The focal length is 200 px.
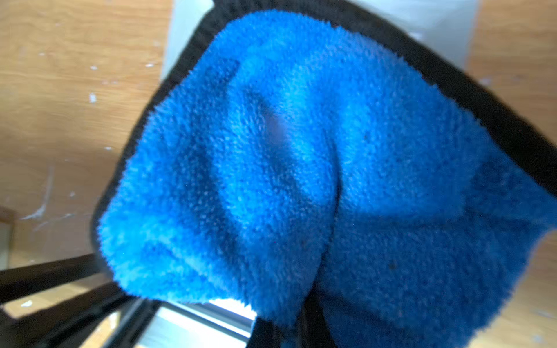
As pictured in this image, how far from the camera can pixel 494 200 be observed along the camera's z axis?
87 millimetres

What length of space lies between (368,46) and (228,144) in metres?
0.079

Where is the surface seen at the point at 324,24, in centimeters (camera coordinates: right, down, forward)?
(2.3, -6.9, 9.6)

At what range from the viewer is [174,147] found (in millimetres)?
74

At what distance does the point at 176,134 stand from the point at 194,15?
9.6 cm

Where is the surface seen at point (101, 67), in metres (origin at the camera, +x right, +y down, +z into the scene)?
(-0.131, -0.073, 0.144)

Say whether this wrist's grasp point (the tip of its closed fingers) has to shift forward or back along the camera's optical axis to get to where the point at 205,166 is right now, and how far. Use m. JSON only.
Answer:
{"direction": "back", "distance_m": 0.018}

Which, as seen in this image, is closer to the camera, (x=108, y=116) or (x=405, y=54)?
(x=405, y=54)

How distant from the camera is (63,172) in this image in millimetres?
149

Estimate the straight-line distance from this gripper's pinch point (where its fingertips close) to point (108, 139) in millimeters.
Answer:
155

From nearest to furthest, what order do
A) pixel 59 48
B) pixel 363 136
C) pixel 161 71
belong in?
pixel 363 136 → pixel 161 71 → pixel 59 48

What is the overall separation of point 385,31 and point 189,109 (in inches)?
3.99

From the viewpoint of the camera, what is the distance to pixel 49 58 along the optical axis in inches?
6.10

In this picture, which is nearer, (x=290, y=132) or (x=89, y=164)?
(x=290, y=132)

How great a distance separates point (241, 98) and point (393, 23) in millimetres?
84

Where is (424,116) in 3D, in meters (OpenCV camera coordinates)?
(0.067, -0.024, 0.089)

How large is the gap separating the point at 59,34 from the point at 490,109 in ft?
0.956

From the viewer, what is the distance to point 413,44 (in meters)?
0.099

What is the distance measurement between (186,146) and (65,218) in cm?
15.2

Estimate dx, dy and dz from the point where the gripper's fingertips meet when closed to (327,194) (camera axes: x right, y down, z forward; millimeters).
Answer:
(16, -43, -10)

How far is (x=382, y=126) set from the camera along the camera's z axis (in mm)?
85

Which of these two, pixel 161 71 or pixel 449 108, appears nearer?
pixel 449 108

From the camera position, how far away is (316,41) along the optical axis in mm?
93

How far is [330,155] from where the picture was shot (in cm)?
8.5

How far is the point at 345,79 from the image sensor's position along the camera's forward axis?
88mm

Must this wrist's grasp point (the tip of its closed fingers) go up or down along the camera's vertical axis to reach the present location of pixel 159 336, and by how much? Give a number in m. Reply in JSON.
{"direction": "down", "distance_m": 0.050}

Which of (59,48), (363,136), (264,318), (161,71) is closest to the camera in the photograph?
(264,318)
